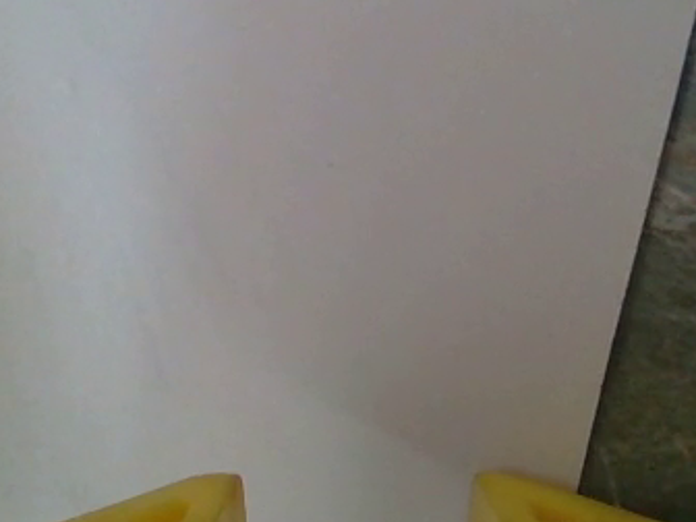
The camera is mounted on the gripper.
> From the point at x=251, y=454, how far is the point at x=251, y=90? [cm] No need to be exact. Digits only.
5
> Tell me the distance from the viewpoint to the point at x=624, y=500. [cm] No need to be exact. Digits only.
8
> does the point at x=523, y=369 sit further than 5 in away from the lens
No
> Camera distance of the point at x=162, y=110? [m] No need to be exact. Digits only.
0.12
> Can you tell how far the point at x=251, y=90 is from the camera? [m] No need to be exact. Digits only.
0.10
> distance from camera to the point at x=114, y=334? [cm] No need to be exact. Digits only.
14
